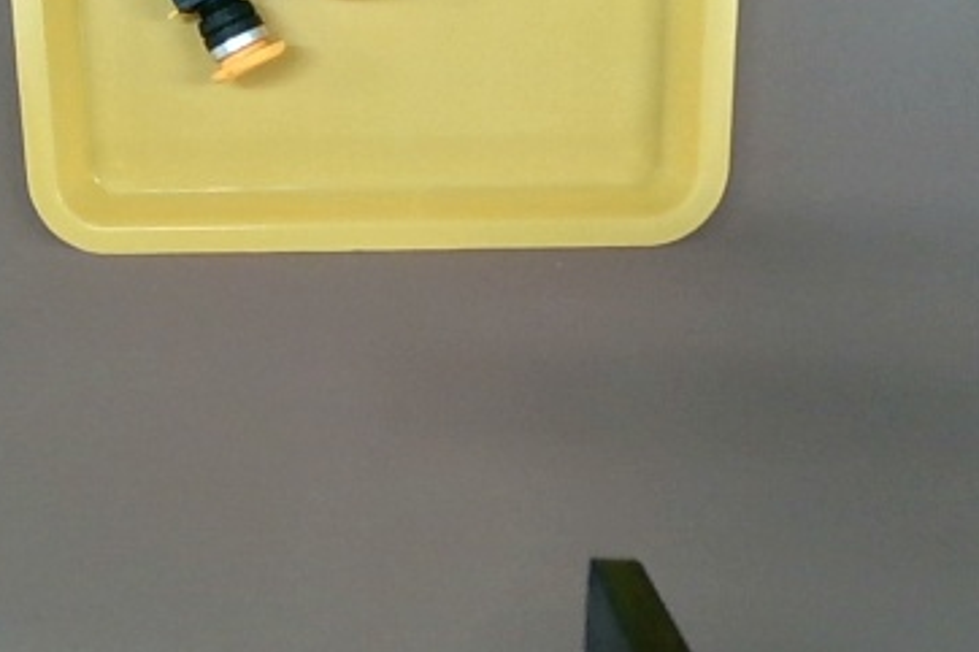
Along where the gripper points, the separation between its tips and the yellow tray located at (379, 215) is 13.9 inches.
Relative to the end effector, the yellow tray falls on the right.
